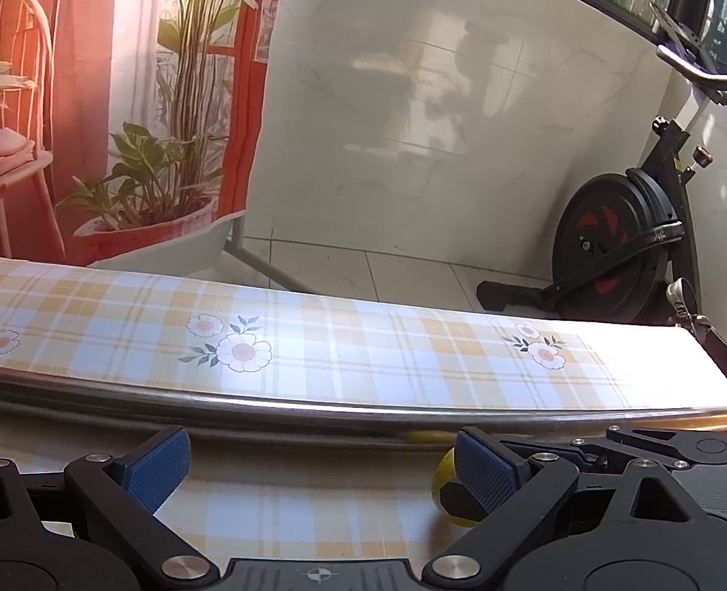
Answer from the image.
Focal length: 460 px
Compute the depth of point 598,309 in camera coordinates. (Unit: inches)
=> 46.6 in
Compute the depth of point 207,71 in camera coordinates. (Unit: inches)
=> 31.5 in
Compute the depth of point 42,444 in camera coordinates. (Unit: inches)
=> 8.0 in
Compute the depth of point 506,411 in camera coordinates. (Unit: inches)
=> 11.2 in
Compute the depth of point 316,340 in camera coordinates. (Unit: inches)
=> 13.6 in
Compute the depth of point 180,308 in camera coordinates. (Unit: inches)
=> 13.2 in
